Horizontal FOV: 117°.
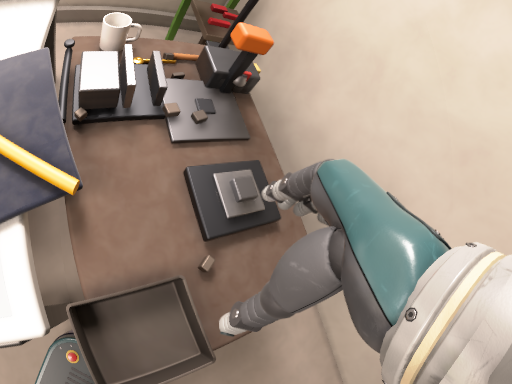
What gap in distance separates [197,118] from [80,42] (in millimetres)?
427

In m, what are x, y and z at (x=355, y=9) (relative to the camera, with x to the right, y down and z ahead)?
(0.485, -0.889, 0.931)

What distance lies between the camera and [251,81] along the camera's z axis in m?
0.686

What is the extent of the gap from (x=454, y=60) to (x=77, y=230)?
1262 millimetres

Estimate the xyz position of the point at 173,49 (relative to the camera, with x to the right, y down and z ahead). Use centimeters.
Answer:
(-25.3, -43.7, 65.7)

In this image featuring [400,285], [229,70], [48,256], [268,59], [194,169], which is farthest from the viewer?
[268,59]

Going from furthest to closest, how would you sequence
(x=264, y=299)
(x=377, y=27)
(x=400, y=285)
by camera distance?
(x=377, y=27) > (x=264, y=299) > (x=400, y=285)

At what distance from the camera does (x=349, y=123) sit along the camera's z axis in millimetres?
1113

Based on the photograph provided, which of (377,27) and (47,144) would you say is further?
(377,27)

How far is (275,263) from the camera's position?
56.7 cm

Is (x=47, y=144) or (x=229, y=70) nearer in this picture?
(x=47, y=144)

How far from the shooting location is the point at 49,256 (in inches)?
31.19

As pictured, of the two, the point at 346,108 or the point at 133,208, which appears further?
the point at 346,108

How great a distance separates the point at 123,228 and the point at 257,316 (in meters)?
0.381

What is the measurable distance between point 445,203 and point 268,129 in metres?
1.111

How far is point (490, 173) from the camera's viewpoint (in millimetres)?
638

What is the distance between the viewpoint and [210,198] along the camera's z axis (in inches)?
20.07

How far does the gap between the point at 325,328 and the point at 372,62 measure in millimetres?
1526

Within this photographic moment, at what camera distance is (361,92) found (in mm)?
1029

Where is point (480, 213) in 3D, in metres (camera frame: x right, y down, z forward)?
(0.855, 0.082, 0.685)

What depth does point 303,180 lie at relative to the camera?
15.7 centimetres

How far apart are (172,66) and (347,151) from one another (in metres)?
0.872

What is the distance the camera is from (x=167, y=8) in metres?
1.564
